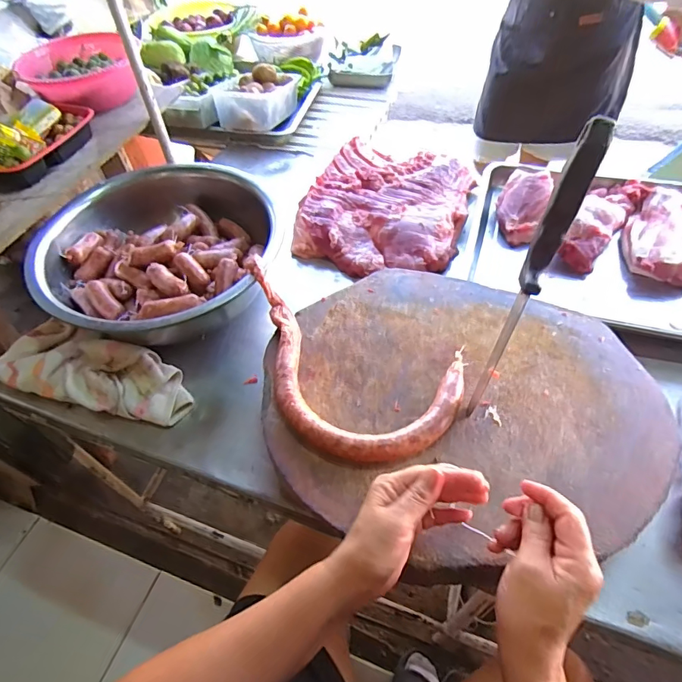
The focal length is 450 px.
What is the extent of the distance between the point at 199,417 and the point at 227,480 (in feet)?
0.365

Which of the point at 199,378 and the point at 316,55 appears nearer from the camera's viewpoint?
the point at 199,378

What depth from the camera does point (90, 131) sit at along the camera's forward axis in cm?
81.7

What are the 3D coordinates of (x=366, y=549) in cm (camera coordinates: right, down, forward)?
(2.1, 16.5, 35.9)

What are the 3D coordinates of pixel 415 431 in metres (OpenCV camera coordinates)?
(0.078, 0.095, 0.476)

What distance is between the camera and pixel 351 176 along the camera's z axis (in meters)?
0.879

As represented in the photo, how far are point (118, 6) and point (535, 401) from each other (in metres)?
0.865

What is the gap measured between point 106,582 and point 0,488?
45.7cm

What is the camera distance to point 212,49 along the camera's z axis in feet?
3.938

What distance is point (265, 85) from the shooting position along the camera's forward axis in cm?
109.5

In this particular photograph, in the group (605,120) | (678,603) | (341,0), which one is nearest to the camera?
(605,120)

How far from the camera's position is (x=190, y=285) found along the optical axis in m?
0.662

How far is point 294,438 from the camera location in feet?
1.644

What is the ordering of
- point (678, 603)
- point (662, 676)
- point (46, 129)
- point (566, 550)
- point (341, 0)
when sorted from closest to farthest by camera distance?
point (566, 550) < point (678, 603) < point (46, 129) < point (662, 676) < point (341, 0)

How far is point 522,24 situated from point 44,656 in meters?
1.993

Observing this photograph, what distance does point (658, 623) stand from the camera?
464 mm

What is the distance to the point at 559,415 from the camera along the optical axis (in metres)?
0.515

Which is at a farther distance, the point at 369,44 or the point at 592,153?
the point at 369,44

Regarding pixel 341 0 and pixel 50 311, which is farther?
pixel 341 0

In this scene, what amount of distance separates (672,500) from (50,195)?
39.04 inches

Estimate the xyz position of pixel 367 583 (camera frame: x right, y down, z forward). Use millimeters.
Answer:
(21, 196, 365)

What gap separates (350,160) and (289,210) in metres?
0.164

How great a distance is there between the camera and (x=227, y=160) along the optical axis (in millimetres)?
1060
